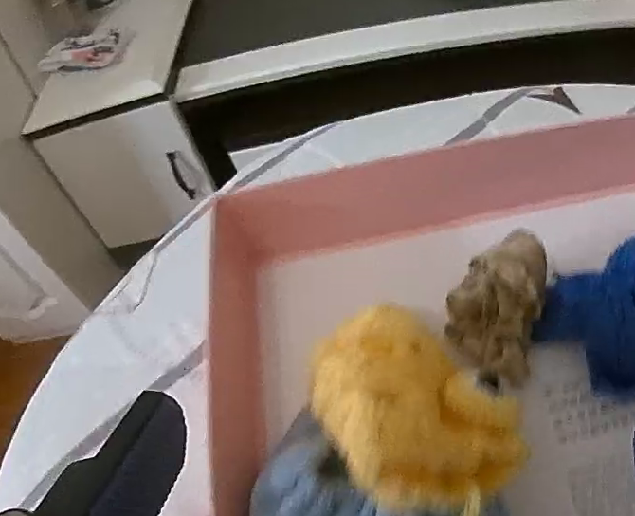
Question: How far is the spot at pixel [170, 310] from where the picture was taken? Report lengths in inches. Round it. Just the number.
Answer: 14

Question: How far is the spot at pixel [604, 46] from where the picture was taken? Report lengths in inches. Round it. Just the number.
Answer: 41

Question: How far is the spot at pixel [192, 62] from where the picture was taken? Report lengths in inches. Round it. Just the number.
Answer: 45

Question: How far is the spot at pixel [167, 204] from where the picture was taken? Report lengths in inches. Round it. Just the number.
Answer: 48

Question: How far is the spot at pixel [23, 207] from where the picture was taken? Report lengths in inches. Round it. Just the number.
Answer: 43

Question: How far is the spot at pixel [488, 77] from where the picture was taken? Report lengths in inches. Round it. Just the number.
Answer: 42

